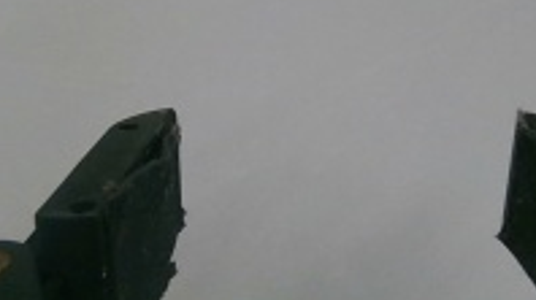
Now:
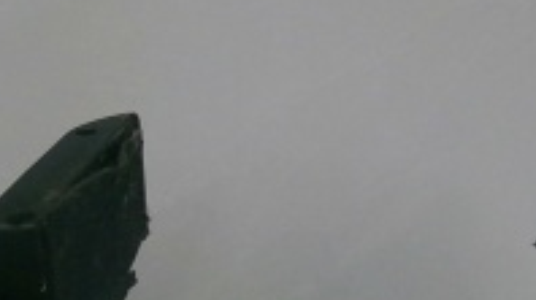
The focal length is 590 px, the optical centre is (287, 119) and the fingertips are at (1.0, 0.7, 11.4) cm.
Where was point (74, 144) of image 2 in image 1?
[120, 138]
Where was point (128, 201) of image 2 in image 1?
[168, 194]
